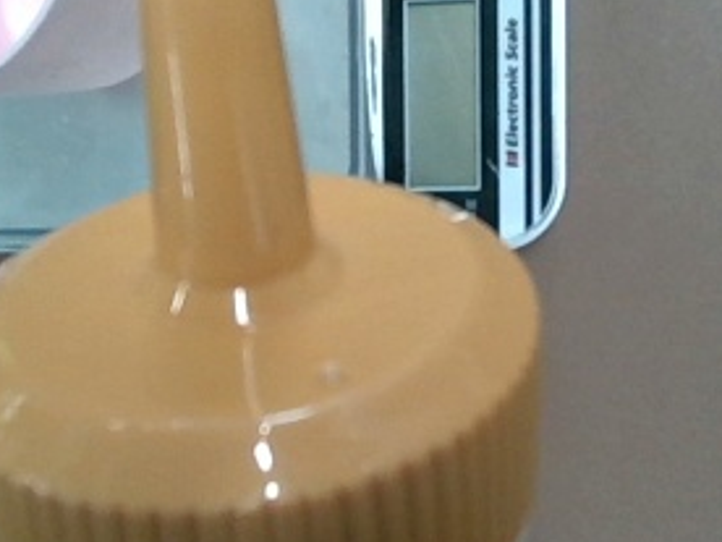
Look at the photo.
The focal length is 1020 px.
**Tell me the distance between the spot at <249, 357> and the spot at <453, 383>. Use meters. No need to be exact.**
0.02 meters

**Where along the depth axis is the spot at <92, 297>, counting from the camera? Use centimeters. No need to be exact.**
9 centimeters

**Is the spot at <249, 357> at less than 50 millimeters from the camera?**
nope

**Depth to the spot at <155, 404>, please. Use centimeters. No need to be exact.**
8 centimeters

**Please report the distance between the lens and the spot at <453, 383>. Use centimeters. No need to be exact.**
9 centimeters

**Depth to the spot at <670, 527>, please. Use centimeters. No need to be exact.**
30 centimeters

